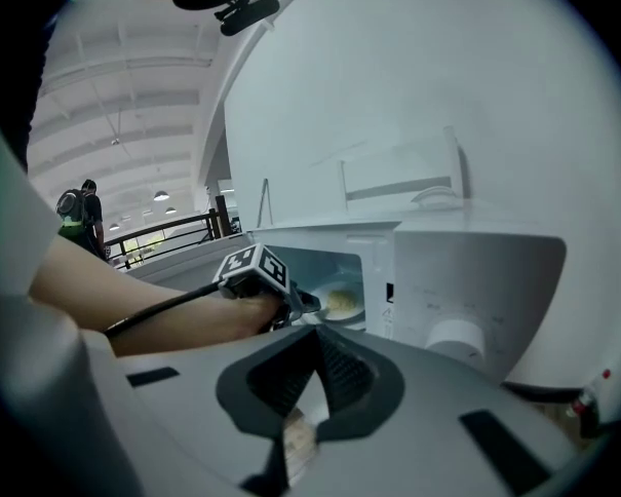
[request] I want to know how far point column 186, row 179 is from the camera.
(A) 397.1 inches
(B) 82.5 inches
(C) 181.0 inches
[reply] C
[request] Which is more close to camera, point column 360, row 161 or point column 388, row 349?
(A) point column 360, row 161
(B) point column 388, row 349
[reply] B
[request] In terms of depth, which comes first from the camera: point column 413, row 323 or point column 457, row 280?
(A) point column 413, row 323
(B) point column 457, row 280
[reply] B
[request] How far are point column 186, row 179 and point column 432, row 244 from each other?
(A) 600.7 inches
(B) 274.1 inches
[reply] B
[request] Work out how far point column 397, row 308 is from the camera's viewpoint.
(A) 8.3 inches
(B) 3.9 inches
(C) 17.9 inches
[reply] B
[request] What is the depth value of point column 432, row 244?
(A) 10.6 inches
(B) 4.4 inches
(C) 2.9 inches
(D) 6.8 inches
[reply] C
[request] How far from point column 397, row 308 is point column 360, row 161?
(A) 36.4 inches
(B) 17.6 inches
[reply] B
